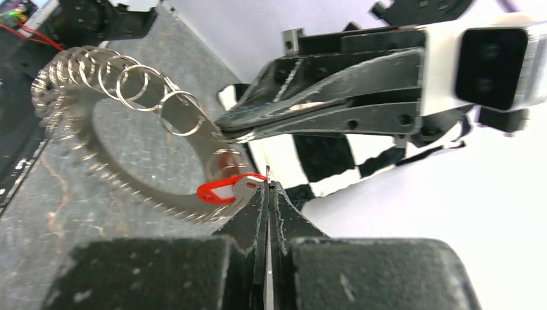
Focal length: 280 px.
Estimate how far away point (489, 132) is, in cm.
77.2
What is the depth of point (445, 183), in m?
0.77
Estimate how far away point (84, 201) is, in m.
0.40
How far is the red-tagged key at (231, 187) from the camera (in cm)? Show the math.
True size ~ 1.4 cm
Endpoints: (229, 177), (234, 200)
Size in the image = sqrt((234 - 229)**2 + (200 - 177)**2) = 24 px
Distance = focal length * true size / size in the image = 280 * 1.4 / 24 = 16.3 cm
